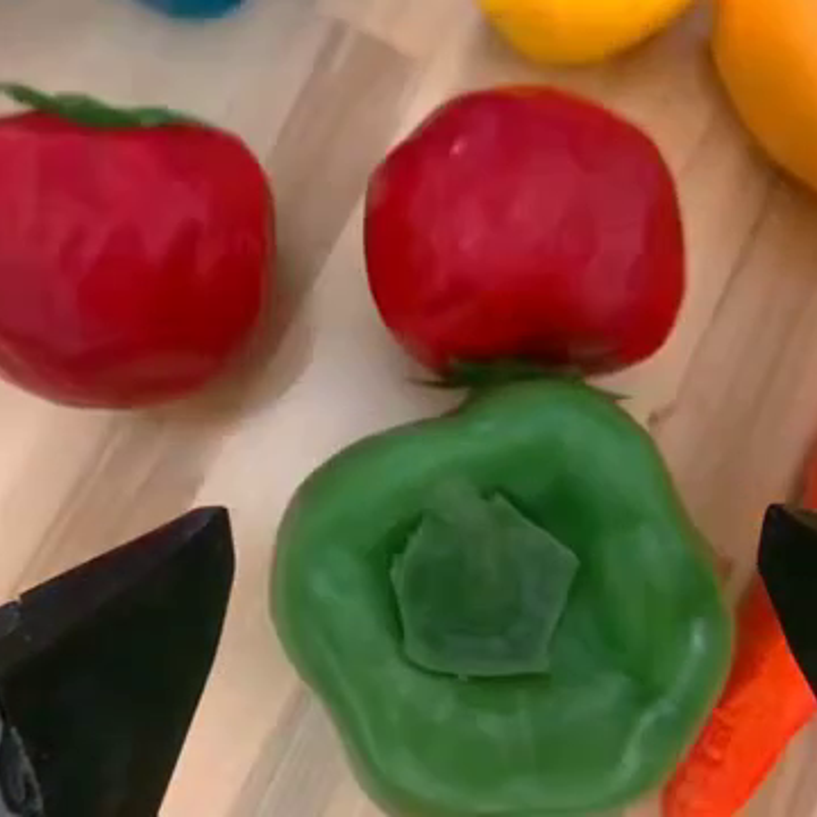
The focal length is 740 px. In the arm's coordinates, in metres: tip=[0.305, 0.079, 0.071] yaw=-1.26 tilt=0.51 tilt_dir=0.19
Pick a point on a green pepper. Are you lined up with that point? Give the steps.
Green pepper: pixel (500, 613)
Where the gripper would land: (492, 544)
Gap right in the image ~ 0.001 m
Gap up in the image ~ -0.011 m
Image right, in the arm's axes = (cos(yaw), sin(yaw)) = (cos(-1.26), sin(-1.26)) = (0.306, -0.952)
Image up, in the arm's axes = (-sin(yaw), cos(yaw)) = (0.952, 0.306)
Move = gap right * image right + gap up * image up = 0.001 * (0.306, -0.952) + (-0.011) * (0.952, 0.306) = (-0.010, -0.004) m
New position = tip + move = (0.305, 0.079) + (-0.010, -0.004) = (0.295, 0.075) m
Length of the move = sqrt((-0.010)**2 + (-0.004)**2) = 0.011 m
Lined up (within 0.02 m)? 0.011 < 0.02, so yes
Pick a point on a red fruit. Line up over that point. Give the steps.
Red fruit: pixel (525, 241)
Where the gripper would land: (492, 544)
Gap right in the image ~ 0.008 m
Gap up in the image ~ 0.055 m
Image right, in the arm's axes = (cos(yaw), sin(yaw)) = (cos(-1.26), sin(-1.26)) = (0.306, -0.952)
Image up, in the arm's axes = (-sin(yaw), cos(yaw)) = (0.952, 0.306)
Move = gap right * image right + gap up * image up = 0.008 * (0.306, -0.952) + 0.055 * (0.952, 0.306) = (0.055, 0.009) m
New position = tip + move = (0.305, 0.079) + (0.055, 0.009) = (0.360, 0.088) m
Length of the move = sqrt(0.055**2 + 0.009**2) = 0.056 m
Lined up before moving (within 0.02 m)? 0.056 >= 0.02, so no
